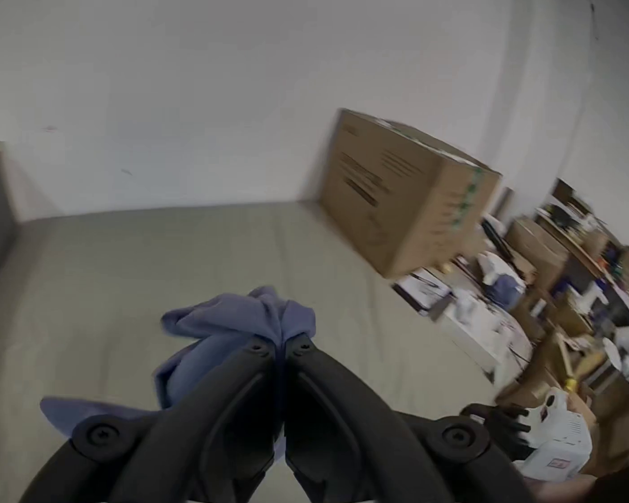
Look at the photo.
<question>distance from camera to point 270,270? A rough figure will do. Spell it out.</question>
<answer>eighty-four centimetres</answer>
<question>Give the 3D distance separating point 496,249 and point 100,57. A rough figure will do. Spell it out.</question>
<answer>two hundred fifteen centimetres</answer>
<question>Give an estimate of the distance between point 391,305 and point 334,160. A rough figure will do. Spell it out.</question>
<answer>seventy-two centimetres</answer>
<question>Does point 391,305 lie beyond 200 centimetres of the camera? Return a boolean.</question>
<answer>false</answer>
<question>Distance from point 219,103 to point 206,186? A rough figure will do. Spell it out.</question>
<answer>thirty-six centimetres</answer>
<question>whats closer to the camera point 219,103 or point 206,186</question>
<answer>point 219,103</answer>
